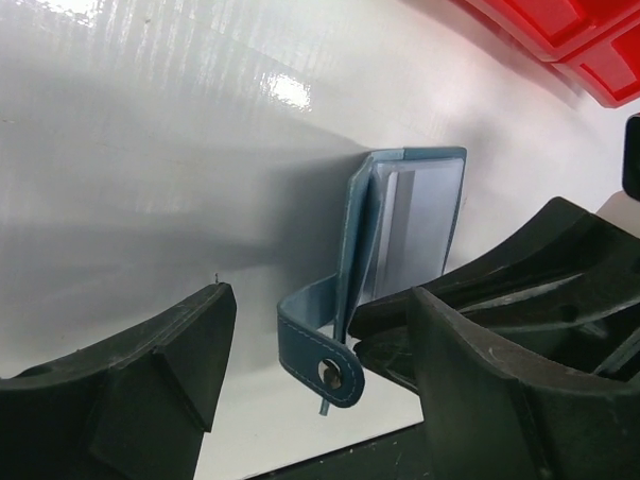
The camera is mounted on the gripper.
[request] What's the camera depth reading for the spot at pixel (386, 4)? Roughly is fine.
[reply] 183 mm
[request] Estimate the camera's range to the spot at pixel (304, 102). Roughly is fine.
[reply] 174 mm
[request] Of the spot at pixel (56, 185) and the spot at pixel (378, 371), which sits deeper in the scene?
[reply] the spot at pixel (378, 371)
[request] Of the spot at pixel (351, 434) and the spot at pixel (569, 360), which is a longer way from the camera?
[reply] the spot at pixel (351, 434)
